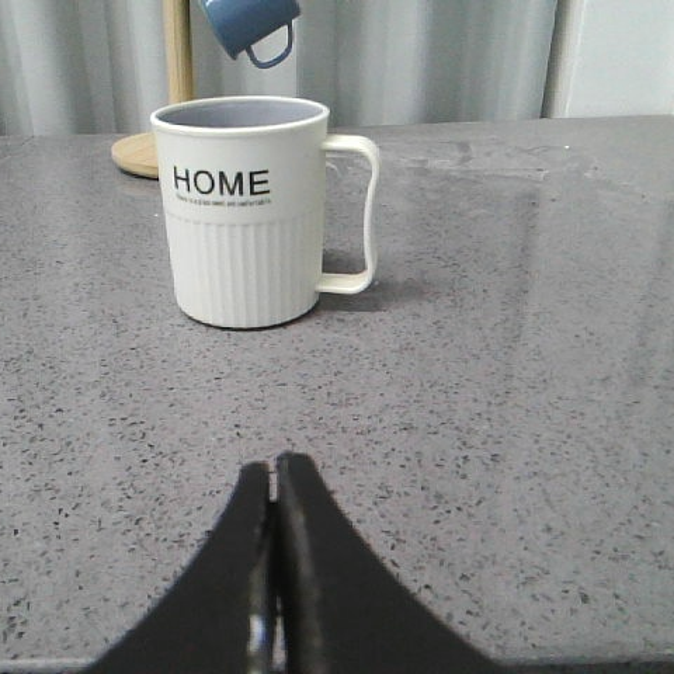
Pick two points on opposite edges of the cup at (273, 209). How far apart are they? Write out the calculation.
True size ≈ 11.9 cm
Opposite edges: (258, 96), (289, 320)
Size in pixels = √((289 − 258)² + (320 − 96)²) = 226 px
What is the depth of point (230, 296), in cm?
33.2
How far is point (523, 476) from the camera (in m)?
0.24
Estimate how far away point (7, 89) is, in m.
0.76
